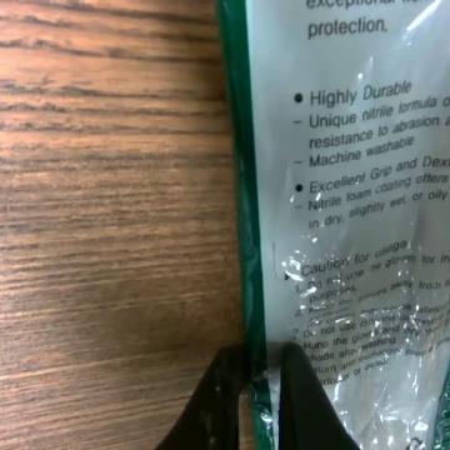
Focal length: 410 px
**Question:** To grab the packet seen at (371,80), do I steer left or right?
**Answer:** Right

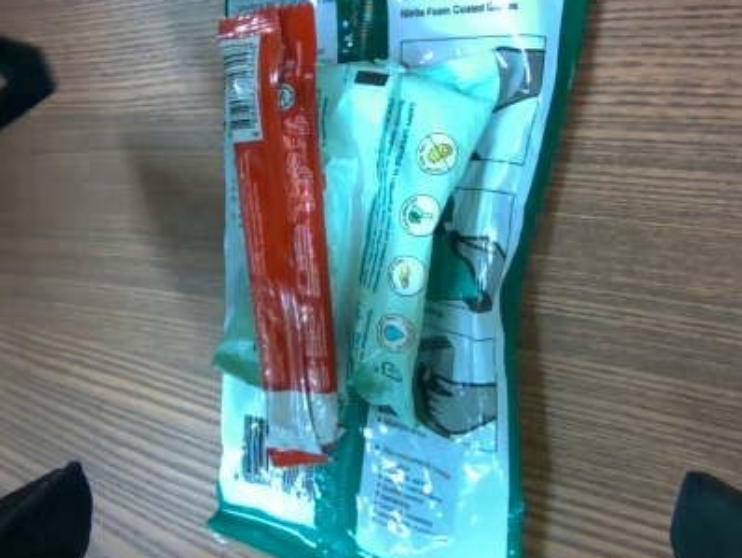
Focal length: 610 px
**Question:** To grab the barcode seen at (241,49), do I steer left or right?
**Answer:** Left

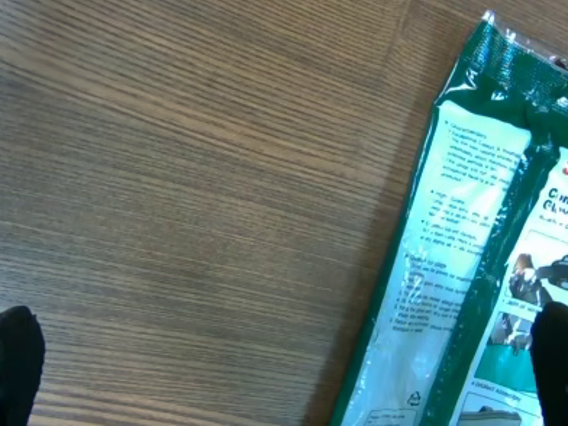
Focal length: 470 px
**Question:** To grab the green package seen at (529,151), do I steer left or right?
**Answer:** Right

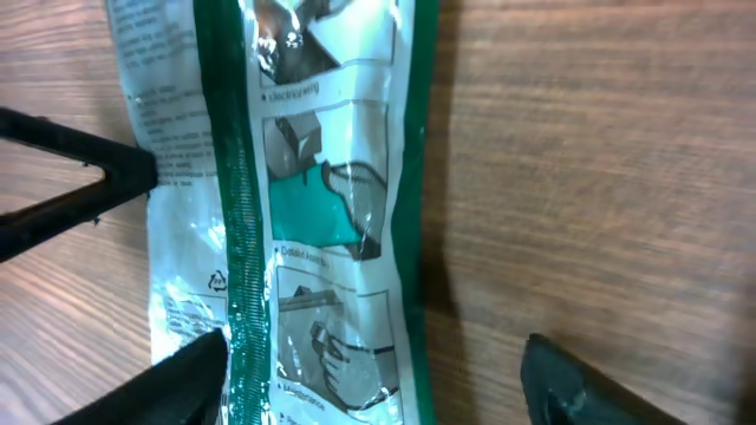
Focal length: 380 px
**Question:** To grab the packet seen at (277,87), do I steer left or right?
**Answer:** Left

